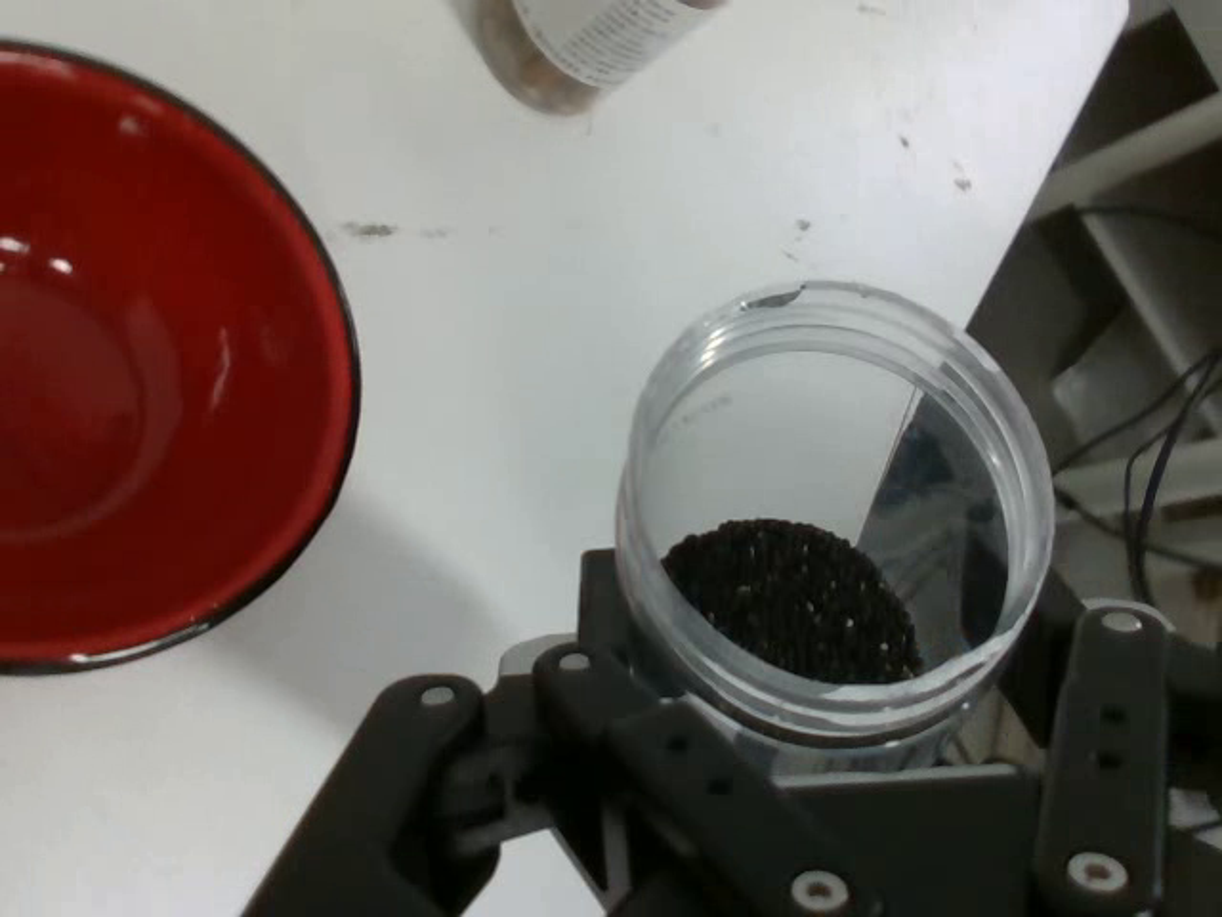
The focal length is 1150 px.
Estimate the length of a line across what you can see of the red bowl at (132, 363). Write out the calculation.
Real span ≈ 13.9 cm
Opposite edges: (180, 102), (180, 640)
Span in pixels = 640 - 102 = 538 px
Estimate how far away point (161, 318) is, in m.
0.33
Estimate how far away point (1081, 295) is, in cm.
162.3
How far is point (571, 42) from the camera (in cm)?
41.1
